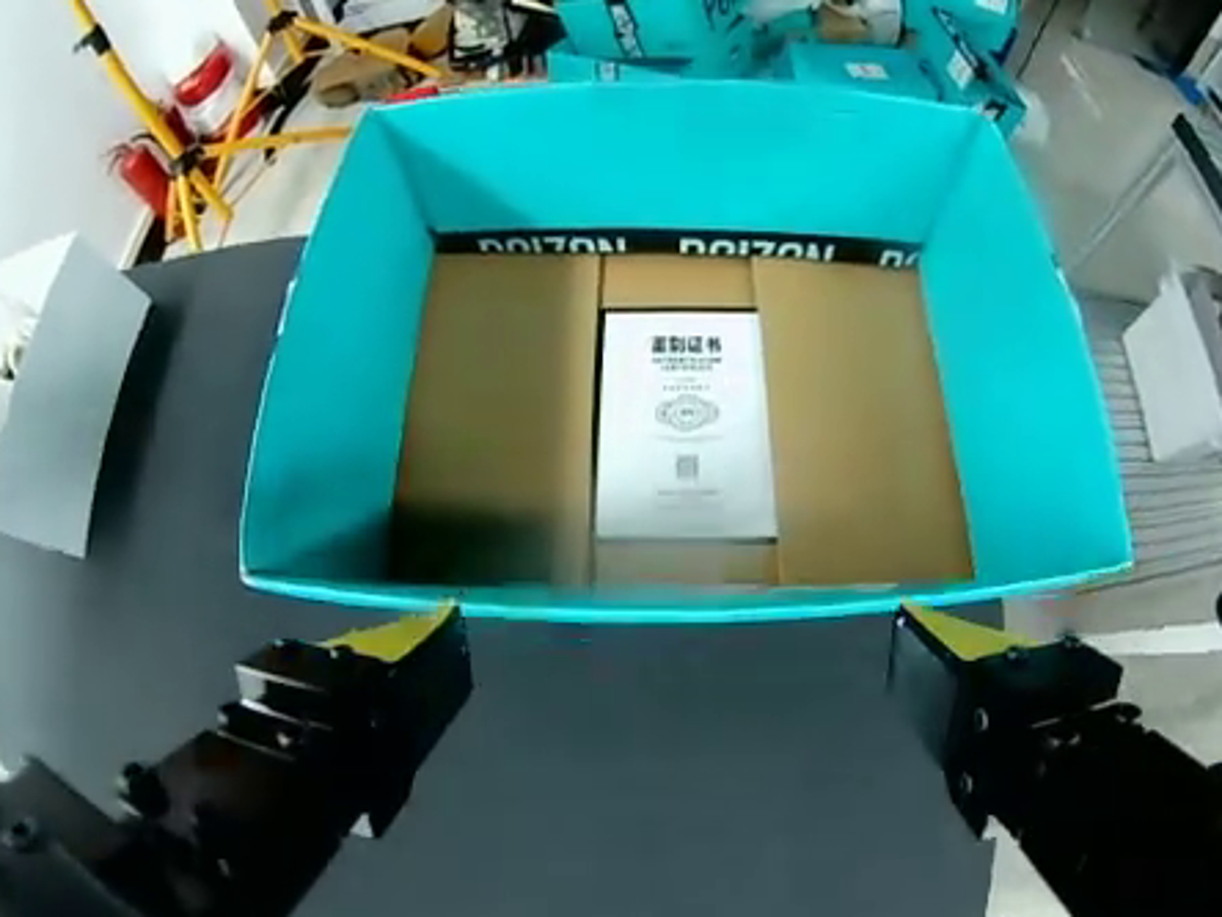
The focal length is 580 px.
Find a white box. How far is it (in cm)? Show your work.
Pixel: (683, 461)
Opposite edges: (685, 312), (685, 538)
Apparent size = 538 - 312 = 226 px
Real size ≈ 15.8 cm
Distance = focal length * real size / apparent size = 580 * 15.8 / 226 = 40.5 cm
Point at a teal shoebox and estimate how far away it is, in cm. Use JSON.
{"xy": [964, 72], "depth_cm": 117.0}
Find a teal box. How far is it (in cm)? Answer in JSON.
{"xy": [719, 158], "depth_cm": 34.6}
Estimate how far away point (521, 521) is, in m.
0.355
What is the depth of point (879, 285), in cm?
41.9
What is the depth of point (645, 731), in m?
0.314
